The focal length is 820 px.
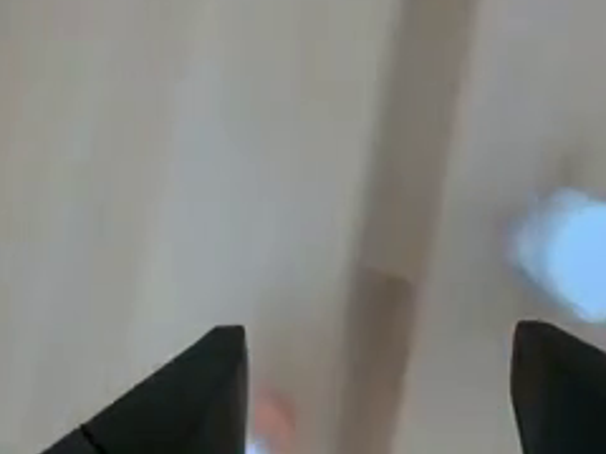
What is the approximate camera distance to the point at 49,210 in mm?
248

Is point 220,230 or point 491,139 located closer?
point 220,230

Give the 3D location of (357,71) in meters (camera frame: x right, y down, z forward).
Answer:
(0.016, -0.046, 0.240)

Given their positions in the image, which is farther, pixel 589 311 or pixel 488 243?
pixel 488 243

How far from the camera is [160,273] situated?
244mm

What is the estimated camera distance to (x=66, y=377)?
0.245 m

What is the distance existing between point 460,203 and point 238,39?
171mm

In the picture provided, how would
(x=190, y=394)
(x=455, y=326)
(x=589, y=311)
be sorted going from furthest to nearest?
(x=455, y=326) > (x=589, y=311) > (x=190, y=394)

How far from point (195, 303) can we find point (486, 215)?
182mm

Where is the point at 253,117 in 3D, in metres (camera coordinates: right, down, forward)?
(-0.015, -0.033, 0.243)

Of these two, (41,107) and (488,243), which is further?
(488,243)

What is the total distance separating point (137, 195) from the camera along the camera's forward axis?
0.806 feet

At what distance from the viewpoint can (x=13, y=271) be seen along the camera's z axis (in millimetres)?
248

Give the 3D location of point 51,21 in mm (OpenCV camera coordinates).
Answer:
(-77, -63, 251)

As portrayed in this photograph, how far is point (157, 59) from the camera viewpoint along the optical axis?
247mm

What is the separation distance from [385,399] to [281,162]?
17.6cm

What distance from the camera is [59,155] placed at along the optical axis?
0.249 meters

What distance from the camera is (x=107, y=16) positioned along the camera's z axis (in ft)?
0.816

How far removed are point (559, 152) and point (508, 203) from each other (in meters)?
0.033

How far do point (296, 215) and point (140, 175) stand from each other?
4.9cm

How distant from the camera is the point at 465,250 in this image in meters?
0.379

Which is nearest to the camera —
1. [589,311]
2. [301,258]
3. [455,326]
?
[301,258]

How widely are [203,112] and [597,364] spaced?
0.568 feet
